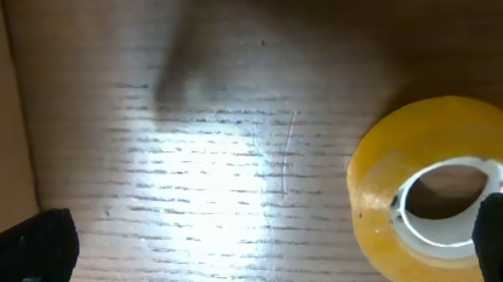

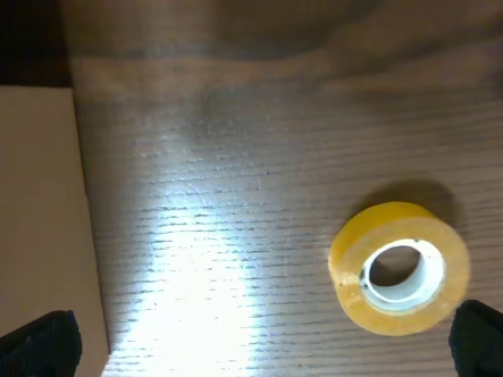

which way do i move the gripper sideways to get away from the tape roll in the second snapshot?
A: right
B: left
B
